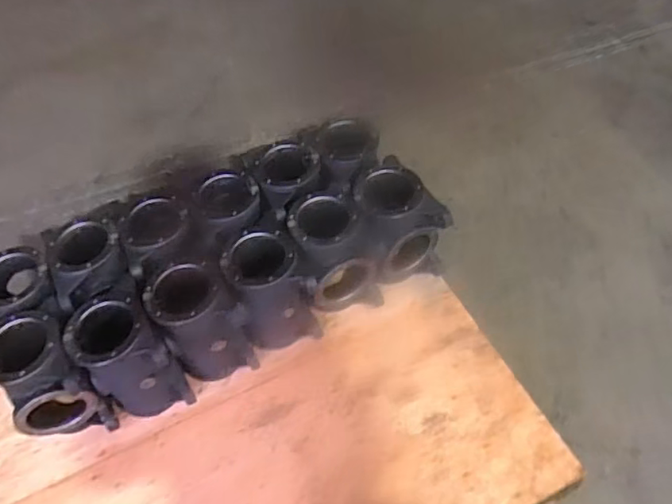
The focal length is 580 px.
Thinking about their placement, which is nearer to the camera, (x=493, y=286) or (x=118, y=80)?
(x=493, y=286)

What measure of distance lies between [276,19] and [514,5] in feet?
3.565

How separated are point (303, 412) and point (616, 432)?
0.767m

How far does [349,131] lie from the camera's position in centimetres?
142.4

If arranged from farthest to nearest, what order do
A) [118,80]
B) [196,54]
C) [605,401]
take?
[196,54] → [118,80] → [605,401]

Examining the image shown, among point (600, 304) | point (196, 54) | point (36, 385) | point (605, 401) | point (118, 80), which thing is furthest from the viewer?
point (196, 54)

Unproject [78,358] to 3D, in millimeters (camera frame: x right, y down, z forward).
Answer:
(-520, 216, 1181)

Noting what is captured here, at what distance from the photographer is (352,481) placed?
124.6cm

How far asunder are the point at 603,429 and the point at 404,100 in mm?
1528

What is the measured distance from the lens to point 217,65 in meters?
2.453

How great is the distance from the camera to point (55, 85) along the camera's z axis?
1977mm

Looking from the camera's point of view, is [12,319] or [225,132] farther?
[225,132]

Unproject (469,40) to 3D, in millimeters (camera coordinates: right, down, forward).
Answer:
(592, -936, 2585)

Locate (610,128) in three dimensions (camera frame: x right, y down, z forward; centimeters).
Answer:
(100.6, -45.3, 214.3)

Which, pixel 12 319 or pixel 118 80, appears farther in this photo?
pixel 118 80

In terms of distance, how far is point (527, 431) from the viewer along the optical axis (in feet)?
4.226

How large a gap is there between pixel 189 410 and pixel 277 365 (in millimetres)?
226

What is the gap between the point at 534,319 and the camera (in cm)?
170.0

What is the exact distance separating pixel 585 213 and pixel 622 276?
282 mm

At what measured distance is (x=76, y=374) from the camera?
118.1 centimetres

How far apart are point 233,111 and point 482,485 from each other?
1.615m

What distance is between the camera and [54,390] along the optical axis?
1.169 metres

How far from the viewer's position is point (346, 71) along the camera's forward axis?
254.2cm
